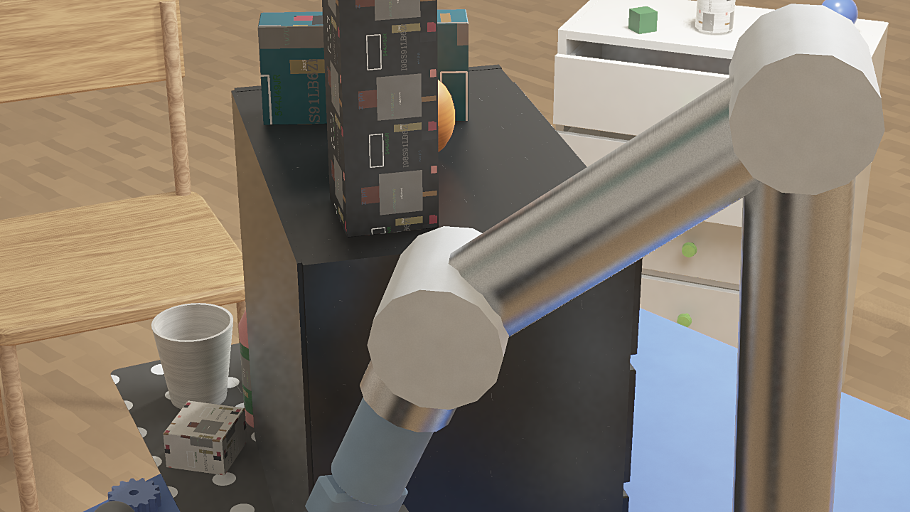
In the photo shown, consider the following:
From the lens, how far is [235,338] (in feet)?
10.96

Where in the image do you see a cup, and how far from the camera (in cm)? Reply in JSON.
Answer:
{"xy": [195, 358], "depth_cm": 159.8}

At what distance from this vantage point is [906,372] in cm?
320.5

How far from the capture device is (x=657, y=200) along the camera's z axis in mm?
914

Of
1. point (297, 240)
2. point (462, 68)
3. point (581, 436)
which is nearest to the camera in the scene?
point (297, 240)

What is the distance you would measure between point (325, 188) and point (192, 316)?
475 mm

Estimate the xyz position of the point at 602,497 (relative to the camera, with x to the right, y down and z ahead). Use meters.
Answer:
(0.118, 0.193, 1.269)

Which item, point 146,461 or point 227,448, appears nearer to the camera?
point 227,448

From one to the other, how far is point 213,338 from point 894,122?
3235 mm

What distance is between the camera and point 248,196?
1.39m

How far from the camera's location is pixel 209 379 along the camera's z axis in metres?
1.62

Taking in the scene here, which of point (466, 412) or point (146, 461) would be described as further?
point (146, 461)

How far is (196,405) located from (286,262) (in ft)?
1.43

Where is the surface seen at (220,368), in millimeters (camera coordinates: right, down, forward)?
(-240, 115, 1622)

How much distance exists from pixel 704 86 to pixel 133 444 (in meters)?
1.24

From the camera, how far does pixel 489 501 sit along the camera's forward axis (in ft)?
4.08

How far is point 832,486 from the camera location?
1008mm

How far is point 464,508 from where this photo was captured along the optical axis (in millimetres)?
1240
